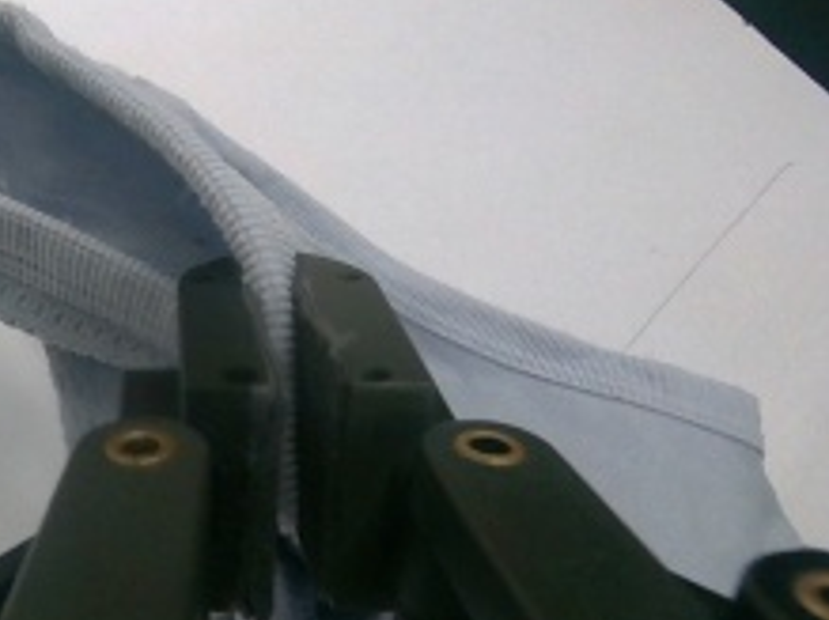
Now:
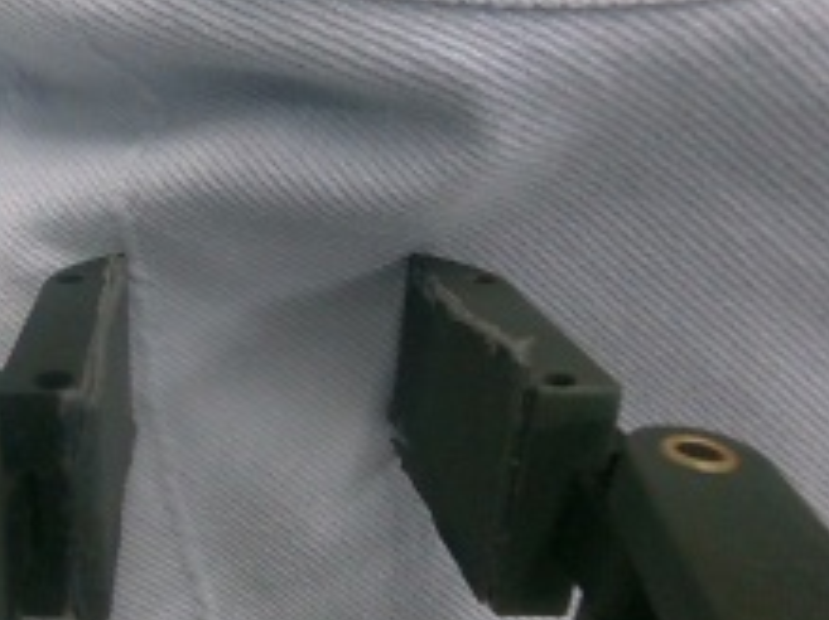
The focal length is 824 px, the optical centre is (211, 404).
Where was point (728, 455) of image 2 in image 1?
on the gripper
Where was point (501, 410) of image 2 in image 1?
on the gripper
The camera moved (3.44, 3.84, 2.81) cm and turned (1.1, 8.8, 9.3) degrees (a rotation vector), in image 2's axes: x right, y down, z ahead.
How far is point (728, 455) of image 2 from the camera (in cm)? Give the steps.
In image 1: it moves with the camera, so can't triangulate
Depth ≈ 7.5 cm
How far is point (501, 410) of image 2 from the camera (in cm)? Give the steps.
In image 1: it moves with the camera, so can't triangulate
Depth ≈ 8.4 cm
